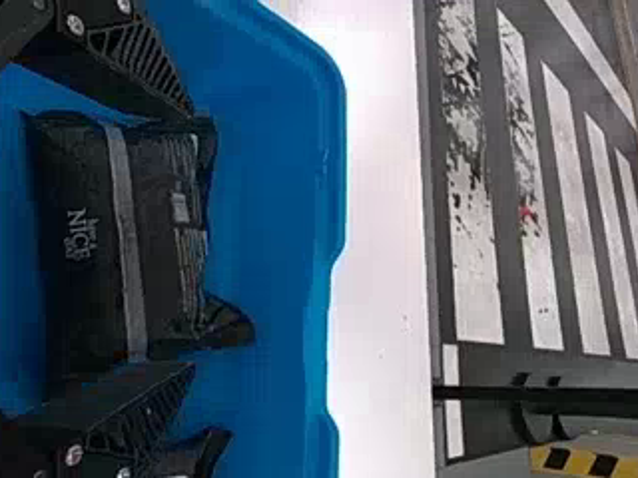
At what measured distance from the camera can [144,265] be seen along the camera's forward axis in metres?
0.197

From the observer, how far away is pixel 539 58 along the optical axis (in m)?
3.311

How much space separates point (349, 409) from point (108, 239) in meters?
0.201

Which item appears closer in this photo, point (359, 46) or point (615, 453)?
point (359, 46)

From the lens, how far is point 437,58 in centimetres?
214.4

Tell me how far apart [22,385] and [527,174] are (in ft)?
9.440

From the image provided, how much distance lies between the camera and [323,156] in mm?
242

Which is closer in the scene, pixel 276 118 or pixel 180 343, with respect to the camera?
pixel 180 343

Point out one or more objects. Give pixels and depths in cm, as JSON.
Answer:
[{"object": "black package", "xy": [86, 269], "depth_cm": 18.8}]

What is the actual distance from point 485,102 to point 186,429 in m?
2.584

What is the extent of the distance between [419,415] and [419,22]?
217.7cm

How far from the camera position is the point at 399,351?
0.354 m

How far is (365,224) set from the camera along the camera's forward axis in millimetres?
359

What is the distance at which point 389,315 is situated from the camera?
35.5 cm

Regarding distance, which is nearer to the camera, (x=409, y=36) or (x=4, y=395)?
(x=4, y=395)

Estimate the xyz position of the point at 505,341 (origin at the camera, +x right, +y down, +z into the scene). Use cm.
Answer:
(89.0, 49.1, 200.1)

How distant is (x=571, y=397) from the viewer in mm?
1188

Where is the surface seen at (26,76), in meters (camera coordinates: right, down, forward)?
(-0.140, -0.078, 0.217)
